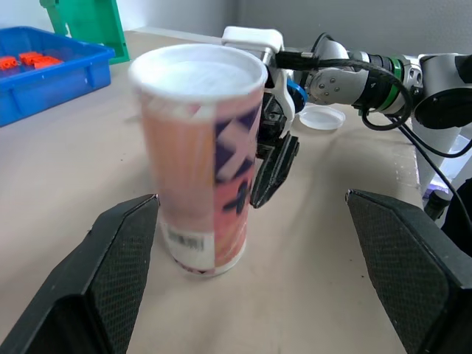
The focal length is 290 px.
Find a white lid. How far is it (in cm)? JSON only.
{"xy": [194, 73], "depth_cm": 15.3}
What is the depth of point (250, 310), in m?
0.196
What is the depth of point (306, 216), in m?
0.271
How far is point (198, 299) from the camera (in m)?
0.200
